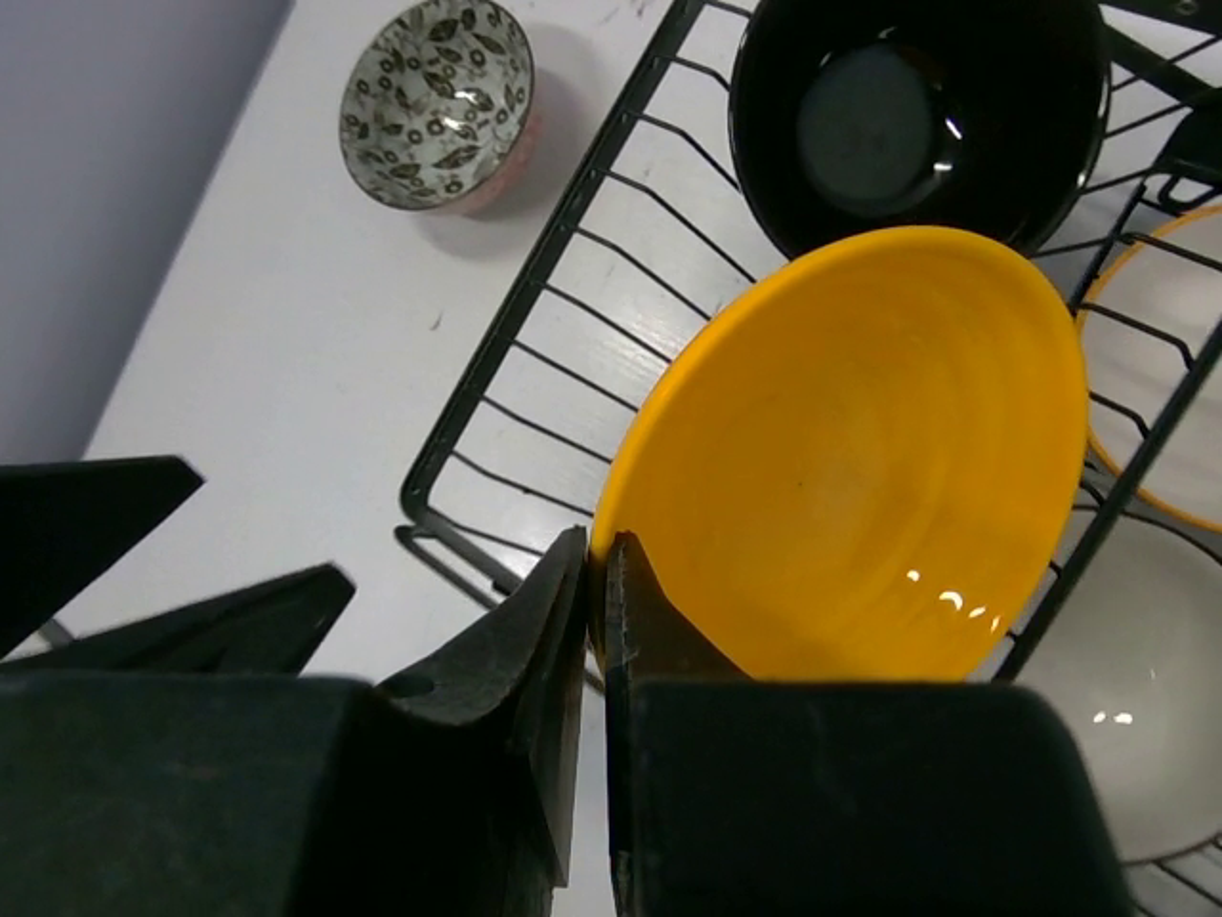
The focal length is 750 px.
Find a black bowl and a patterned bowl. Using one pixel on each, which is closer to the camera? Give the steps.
Black bowl: pixel (884, 113), depth ≈ 26.3 cm
Patterned bowl: pixel (440, 119), depth ≈ 43.6 cm
Depths: 26.3 < 43.6
Closer to the camera: black bowl
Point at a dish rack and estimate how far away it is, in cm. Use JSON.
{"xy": [652, 243], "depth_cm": 39.9}
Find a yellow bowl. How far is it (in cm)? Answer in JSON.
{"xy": [842, 482], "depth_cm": 18.8}
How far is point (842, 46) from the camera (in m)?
0.251
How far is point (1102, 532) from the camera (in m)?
0.204
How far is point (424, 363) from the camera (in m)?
0.439
